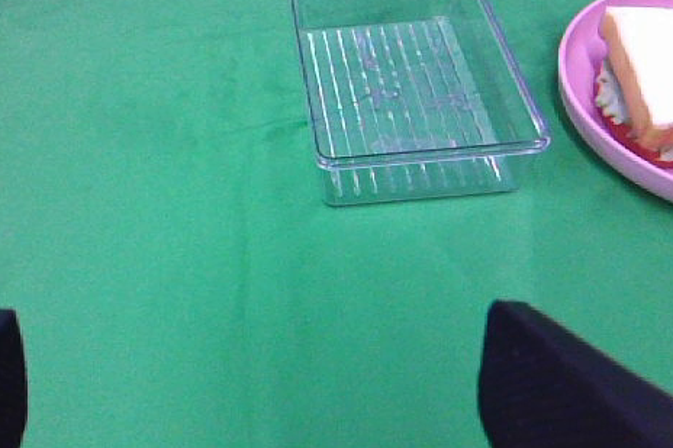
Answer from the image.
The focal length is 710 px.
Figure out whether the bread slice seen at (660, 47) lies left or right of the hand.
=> I'd say right.
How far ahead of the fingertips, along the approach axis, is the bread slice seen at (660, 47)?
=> Something like 0.34 m.
